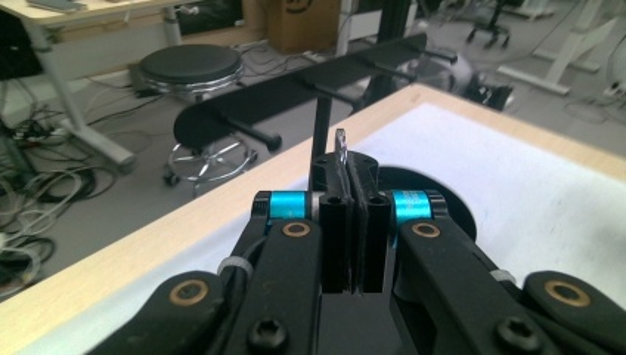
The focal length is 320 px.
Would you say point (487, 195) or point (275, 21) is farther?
point (275, 21)

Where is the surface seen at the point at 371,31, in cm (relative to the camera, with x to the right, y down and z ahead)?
(39.8, -100.0, 219.3)

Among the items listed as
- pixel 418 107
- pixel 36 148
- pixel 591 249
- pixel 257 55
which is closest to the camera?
pixel 591 249

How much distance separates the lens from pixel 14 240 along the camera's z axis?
106.9cm

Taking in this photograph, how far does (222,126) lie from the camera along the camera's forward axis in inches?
6.75

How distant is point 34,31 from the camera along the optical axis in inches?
46.31

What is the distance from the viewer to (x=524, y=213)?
0.39 m

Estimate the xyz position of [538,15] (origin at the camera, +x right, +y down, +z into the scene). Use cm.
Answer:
(281.5, -202.7, 397.9)

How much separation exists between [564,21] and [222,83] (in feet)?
15.06

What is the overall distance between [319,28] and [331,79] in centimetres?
249.3

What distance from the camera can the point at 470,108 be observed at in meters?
0.62

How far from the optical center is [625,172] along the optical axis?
0.49 m

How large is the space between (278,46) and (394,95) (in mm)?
2092

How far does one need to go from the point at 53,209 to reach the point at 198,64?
0.79m

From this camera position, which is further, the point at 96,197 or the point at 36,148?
the point at 36,148

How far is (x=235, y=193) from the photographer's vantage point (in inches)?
16.15

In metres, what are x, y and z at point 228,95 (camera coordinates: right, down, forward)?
(-0.045, -0.043, 0.169)

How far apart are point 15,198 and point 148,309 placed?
5.176 ft

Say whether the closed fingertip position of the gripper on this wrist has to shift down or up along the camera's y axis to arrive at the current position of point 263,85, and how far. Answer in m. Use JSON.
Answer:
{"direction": "up", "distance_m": 0.060}

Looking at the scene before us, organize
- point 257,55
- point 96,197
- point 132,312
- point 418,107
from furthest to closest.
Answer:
point 257,55 > point 96,197 > point 418,107 > point 132,312

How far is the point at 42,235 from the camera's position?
3.554 ft

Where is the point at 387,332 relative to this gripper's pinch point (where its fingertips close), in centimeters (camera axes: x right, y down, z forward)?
(5.3, 12.3, 15.7)

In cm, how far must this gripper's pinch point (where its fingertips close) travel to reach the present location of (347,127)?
44.5

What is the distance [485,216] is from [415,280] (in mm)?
367

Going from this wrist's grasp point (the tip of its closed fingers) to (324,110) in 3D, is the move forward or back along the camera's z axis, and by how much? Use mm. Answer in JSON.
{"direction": "forward", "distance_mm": 131}

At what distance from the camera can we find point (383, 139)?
1.632 feet

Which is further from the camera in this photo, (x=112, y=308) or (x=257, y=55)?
(x=257, y=55)
